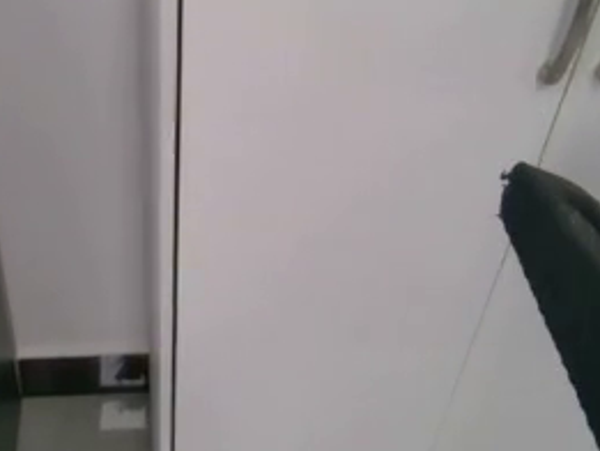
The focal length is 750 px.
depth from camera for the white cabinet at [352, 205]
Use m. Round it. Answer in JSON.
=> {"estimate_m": 0.44}
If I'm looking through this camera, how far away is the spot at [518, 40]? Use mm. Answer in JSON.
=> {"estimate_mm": 395}
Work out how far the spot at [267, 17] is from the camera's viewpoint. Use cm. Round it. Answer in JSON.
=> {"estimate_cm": 35}
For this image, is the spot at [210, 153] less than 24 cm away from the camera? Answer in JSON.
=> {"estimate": false}
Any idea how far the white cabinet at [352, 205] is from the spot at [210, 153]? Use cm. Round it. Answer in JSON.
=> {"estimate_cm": 9}
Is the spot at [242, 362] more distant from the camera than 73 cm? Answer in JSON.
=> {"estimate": false}
